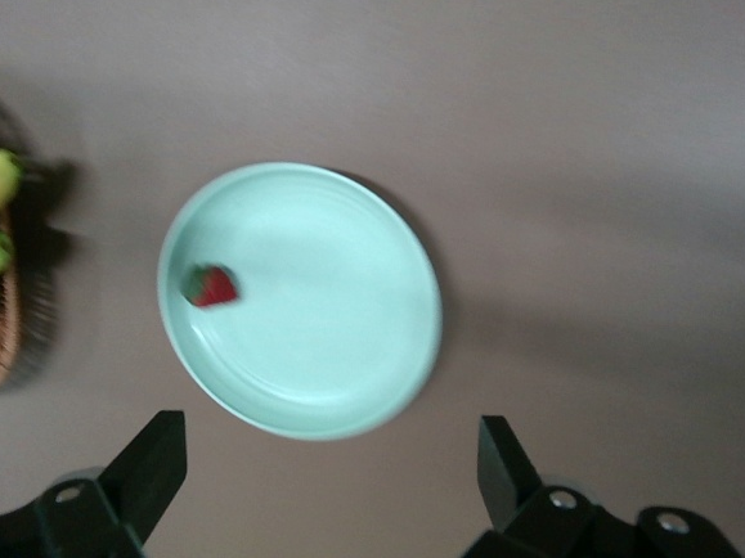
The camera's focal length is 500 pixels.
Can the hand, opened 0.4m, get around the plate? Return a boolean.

True

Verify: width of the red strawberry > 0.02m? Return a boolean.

True

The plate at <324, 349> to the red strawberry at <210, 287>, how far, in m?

0.093m.

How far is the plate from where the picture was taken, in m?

0.365m.

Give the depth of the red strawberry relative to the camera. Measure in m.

0.348m.

